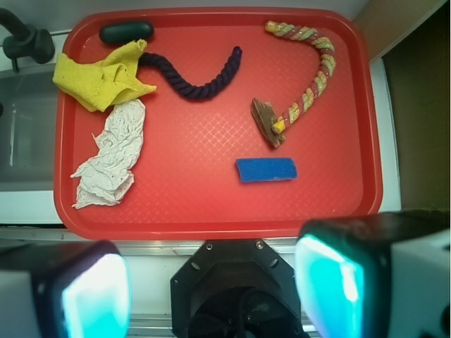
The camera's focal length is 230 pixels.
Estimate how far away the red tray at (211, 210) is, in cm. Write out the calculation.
Actual size ≈ 41.6 cm
Edges: (56, 127), (376, 120)
Apparent size = sqrt((376 - 56)^2 + (127 - 120)^2) = 320 px
Distance from the camera = focal length * actual size / apparent size = 230 * 41.6 / 320 = 29.9 cm
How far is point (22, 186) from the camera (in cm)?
30.4
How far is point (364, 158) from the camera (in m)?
0.299
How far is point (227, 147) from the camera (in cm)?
30.2
